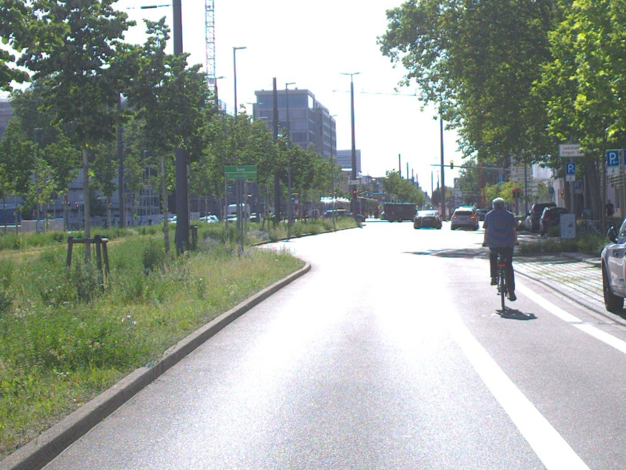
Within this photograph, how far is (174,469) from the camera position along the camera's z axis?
9.82 meters

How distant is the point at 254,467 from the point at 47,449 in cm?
134

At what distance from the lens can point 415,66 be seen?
7464 centimetres

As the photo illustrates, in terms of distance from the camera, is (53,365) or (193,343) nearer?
(53,365)

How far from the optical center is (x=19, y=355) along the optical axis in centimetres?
1465

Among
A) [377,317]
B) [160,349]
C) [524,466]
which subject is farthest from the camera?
[377,317]

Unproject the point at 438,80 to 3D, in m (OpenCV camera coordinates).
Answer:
(5.84, -7.12, 72.48)

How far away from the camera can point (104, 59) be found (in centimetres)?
2589

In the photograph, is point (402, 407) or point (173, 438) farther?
point (402, 407)

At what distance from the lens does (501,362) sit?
16.8 m

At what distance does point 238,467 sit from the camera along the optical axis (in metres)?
9.79

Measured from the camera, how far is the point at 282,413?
12432 mm

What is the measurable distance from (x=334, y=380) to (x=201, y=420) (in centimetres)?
314

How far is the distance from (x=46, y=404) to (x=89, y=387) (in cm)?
115

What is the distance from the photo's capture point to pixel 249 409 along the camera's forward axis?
12579 millimetres

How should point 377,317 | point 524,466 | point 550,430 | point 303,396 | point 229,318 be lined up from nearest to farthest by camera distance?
point 524,466
point 550,430
point 303,396
point 229,318
point 377,317

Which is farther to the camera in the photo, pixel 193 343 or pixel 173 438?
pixel 193 343

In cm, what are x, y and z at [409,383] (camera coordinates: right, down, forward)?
(91, 138, 1468)

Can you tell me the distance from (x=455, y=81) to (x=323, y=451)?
6305 cm

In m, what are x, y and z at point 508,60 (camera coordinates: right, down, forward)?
(9.36, -8.29, 74.72)

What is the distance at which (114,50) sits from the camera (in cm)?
2629

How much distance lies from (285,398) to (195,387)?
1.29 m

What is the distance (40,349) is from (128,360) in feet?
2.92
